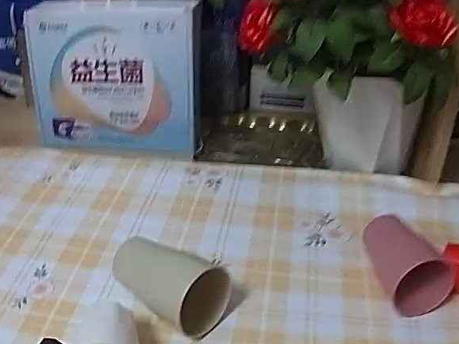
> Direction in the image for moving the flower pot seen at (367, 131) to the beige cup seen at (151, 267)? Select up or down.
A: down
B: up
A
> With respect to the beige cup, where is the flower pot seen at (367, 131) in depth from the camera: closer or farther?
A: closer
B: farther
B
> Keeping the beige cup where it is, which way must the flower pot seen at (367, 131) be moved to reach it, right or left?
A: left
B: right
A
